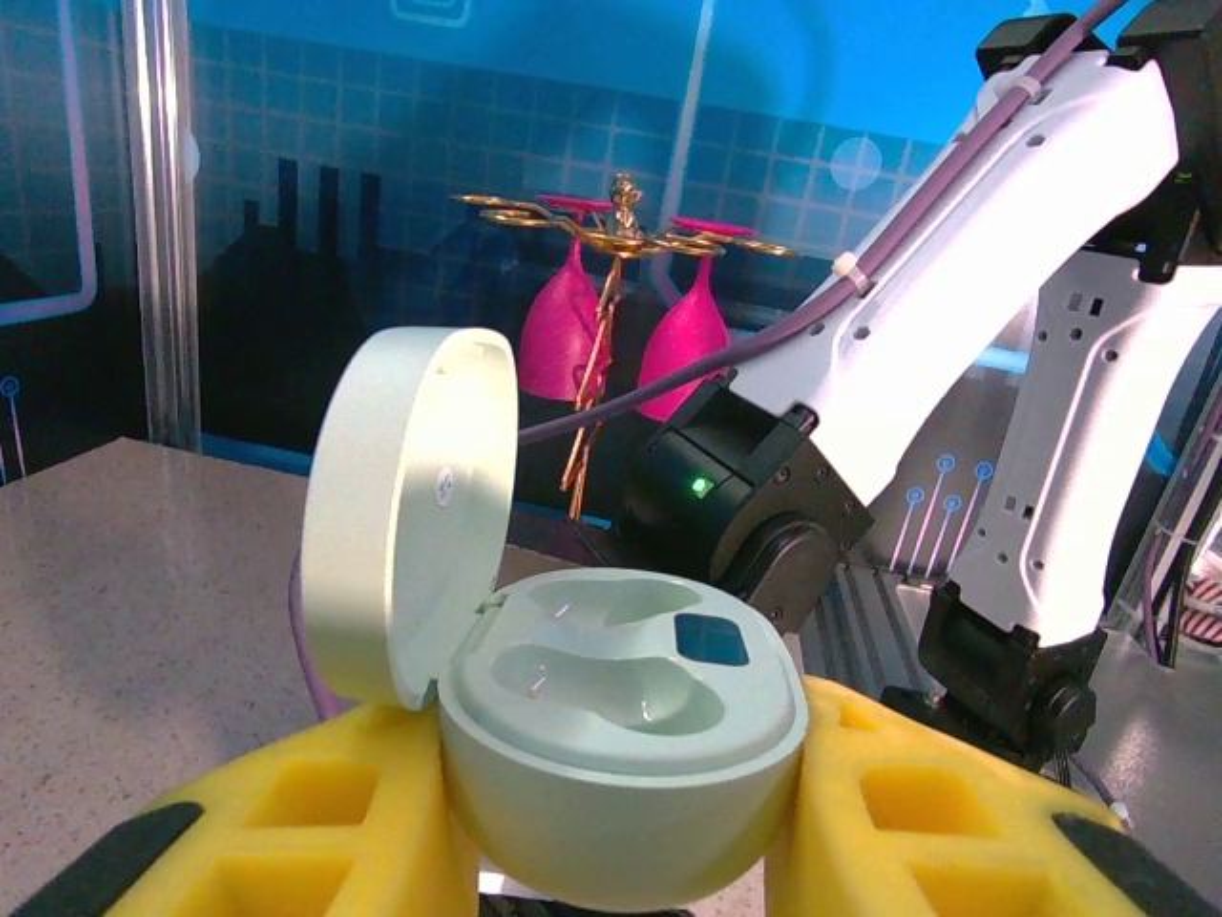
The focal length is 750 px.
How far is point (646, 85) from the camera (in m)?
0.650
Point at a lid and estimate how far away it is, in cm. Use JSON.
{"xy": [422, 530], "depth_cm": 8.8}
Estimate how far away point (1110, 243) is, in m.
0.334
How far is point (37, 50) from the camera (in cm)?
59.6
